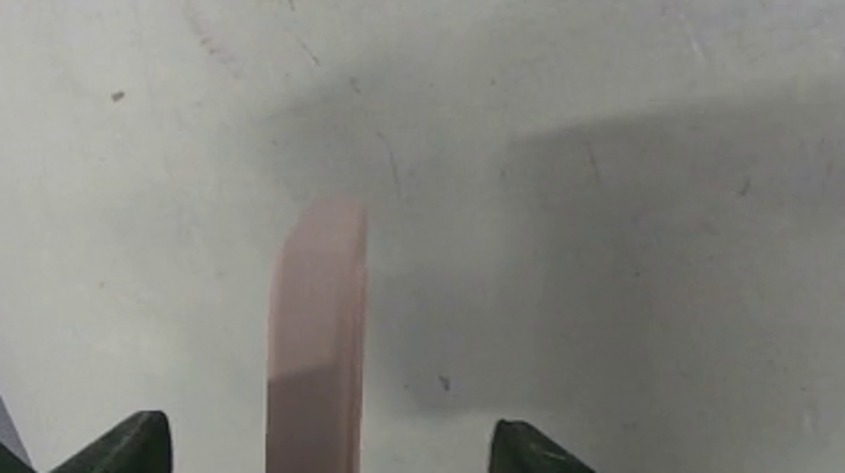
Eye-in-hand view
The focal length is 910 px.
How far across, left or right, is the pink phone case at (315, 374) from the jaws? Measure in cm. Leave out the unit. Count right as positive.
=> -0.2
